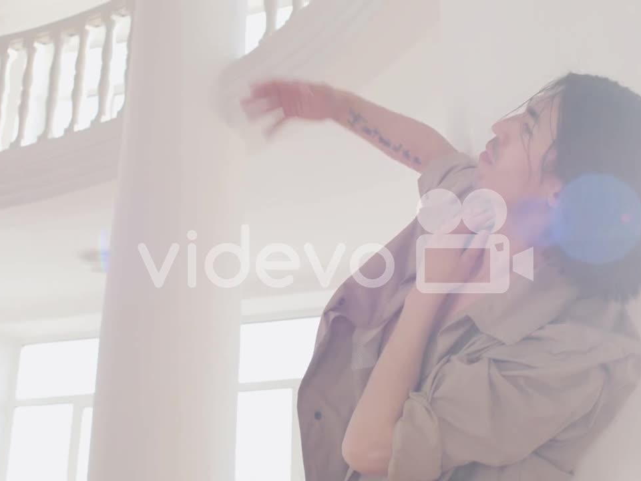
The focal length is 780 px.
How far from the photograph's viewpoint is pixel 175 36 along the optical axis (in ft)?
8.61

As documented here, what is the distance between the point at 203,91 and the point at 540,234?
70.0 inches

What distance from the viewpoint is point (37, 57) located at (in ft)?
18.9

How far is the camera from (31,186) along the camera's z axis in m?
3.81

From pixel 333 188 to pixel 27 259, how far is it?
2.05 meters

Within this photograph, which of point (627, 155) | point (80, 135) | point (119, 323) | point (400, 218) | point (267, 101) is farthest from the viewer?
point (400, 218)

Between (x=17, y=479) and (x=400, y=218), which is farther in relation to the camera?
(x=17, y=479)

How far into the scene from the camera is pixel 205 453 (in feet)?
7.67

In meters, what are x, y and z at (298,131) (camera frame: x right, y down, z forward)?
(-0.09, -0.45, 3.26)

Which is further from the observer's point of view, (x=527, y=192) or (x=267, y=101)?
(x=267, y=101)

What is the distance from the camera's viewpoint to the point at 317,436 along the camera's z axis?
1156mm

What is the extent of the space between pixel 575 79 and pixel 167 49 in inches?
71.6

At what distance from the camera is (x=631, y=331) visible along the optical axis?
942mm

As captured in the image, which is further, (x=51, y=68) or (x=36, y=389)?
(x=36, y=389)

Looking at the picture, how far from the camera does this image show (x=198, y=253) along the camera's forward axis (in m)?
2.41

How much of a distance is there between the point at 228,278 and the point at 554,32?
154cm

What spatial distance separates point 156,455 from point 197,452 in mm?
126

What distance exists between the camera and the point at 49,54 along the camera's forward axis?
599 centimetres

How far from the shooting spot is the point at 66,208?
3877 millimetres

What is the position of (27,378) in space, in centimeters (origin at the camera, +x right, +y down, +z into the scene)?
(-241, 113, 646)

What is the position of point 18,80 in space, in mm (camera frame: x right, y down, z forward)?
(-2384, -1262, 6201)

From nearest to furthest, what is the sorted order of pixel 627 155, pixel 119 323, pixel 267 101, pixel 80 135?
pixel 627 155 → pixel 267 101 → pixel 119 323 → pixel 80 135

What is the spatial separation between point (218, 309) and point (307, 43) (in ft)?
3.23
